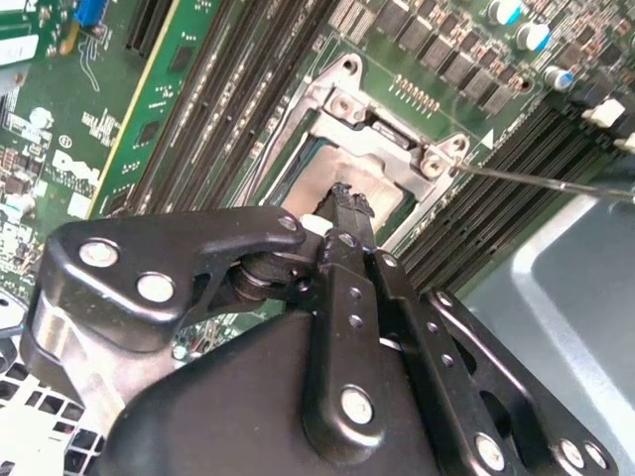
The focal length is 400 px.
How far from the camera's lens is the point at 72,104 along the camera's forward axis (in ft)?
0.504

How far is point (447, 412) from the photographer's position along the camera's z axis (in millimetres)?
70

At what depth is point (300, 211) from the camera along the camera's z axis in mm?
174

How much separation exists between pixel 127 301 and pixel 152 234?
20 millimetres

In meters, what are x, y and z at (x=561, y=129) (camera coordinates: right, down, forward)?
(0.099, -0.043, 0.158)

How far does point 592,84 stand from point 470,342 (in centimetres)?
10.4

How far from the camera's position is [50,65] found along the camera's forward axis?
14.6 cm

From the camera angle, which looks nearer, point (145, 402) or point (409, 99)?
point (145, 402)

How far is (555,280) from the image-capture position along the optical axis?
0.570ft

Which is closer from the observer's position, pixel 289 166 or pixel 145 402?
pixel 145 402

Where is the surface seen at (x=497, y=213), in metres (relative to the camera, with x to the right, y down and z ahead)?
(0.084, -0.010, 0.180)

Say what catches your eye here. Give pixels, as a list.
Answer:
- thin wire locking lever (536, 178)

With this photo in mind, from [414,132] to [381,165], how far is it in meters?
0.018

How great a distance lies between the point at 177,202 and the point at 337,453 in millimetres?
142

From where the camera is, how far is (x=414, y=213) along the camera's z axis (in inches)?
7.08

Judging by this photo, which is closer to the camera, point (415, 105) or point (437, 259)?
point (415, 105)

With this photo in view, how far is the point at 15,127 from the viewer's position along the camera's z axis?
6.23 inches

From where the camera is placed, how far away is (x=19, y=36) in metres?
0.108
